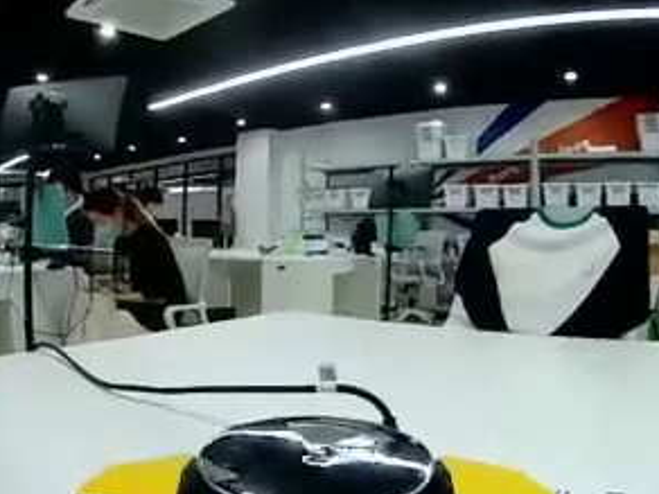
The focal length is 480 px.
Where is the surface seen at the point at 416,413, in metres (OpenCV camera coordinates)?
(0.086, 0.165, 0.445)

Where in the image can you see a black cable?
(208,389)

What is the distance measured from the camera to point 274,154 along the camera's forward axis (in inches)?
222.22

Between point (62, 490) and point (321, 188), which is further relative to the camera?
point (321, 188)

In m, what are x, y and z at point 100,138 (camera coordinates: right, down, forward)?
(-0.920, -0.438, 1.726)

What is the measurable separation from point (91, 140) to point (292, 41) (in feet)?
9.696

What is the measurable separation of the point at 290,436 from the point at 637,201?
4.760 meters

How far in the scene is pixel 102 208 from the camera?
7.503 ft

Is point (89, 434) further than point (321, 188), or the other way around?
point (321, 188)

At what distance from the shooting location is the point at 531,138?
4.780 meters

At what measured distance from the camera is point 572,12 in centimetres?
278.0

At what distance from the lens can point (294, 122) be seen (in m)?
5.595

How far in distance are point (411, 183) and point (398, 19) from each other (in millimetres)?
1488

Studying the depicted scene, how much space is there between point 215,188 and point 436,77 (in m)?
2.902

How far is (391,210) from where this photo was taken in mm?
3682

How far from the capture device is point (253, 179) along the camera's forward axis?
5442mm

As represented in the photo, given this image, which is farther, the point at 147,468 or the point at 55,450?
the point at 55,450

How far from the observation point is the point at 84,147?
5.626 ft
